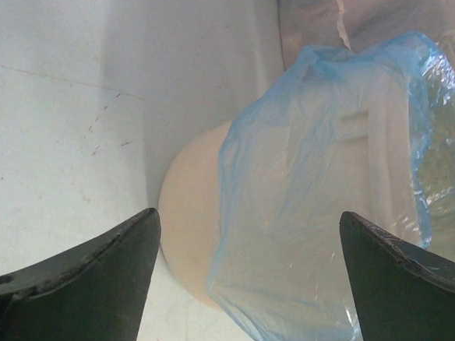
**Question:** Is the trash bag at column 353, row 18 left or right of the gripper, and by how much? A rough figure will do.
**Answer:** right 14 cm

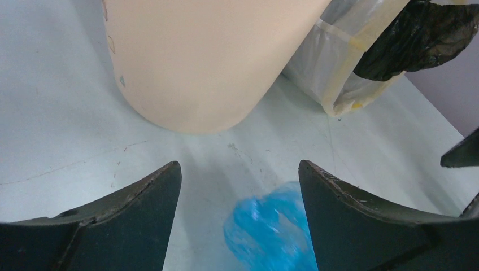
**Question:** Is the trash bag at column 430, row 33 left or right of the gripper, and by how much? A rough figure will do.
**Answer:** right 31 cm

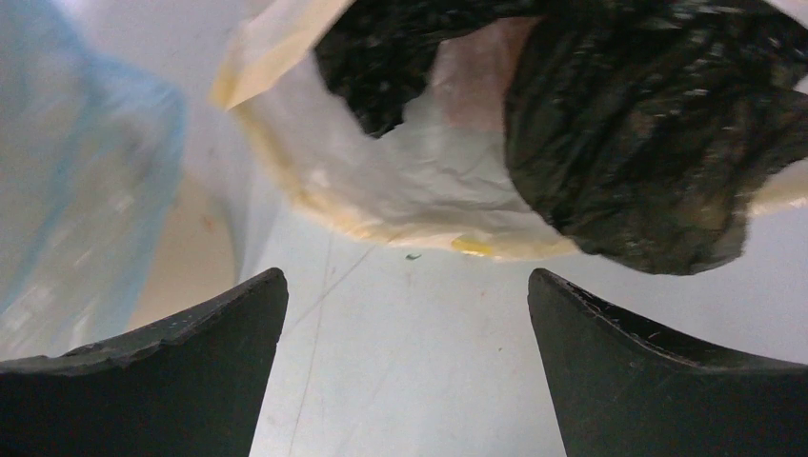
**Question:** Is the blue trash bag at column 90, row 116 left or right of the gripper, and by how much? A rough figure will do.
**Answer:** left 29 cm

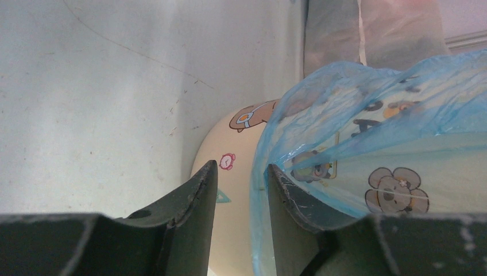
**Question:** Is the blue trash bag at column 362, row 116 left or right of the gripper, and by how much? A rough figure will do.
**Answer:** right 8 cm

